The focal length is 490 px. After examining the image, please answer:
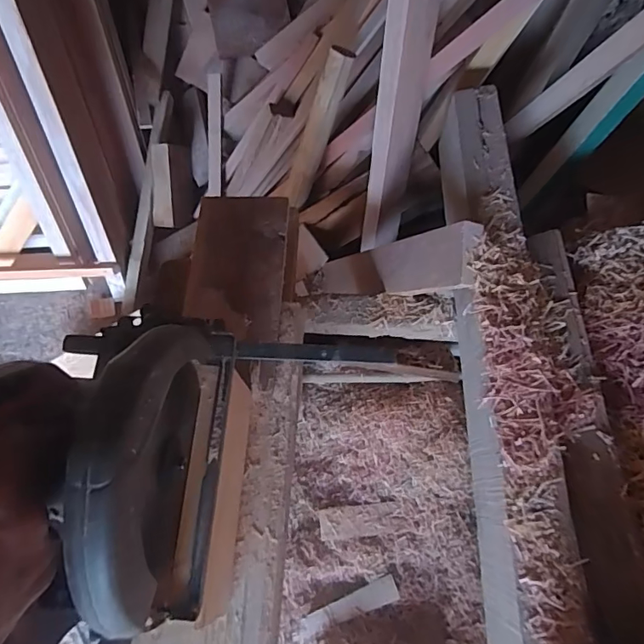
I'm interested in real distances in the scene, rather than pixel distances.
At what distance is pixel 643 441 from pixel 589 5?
2.169 feet

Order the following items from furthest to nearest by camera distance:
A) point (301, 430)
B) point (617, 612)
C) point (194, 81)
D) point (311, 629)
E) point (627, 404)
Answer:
point (194, 81) > point (301, 430) > point (311, 629) > point (627, 404) > point (617, 612)

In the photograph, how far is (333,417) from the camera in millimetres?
1174

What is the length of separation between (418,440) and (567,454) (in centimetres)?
55.1

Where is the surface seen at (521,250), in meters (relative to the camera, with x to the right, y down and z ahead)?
(0.242, -0.087, 0.588)

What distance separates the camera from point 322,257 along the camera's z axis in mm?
919

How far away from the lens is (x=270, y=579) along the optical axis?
494 millimetres

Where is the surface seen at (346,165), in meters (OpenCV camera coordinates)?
(0.047, -0.299, 0.921)

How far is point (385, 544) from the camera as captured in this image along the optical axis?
106.3 cm

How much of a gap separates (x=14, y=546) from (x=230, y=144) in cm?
116.1

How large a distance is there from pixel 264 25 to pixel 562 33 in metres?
0.79

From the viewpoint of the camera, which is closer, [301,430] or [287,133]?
[287,133]

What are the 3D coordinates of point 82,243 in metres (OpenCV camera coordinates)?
(-0.574, -0.188, 1.161)

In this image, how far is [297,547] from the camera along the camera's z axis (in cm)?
106.4

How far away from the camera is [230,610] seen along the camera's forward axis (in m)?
0.49

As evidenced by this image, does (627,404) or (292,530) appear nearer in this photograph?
(627,404)

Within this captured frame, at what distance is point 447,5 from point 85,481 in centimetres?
86.6

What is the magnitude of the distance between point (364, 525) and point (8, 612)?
2.989ft

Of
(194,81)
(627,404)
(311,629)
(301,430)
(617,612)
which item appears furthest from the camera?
(194,81)

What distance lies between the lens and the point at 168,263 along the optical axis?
1248 mm

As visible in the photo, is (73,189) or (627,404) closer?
(627,404)

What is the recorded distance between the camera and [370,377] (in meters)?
1.10

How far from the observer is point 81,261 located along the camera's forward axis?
1186 millimetres
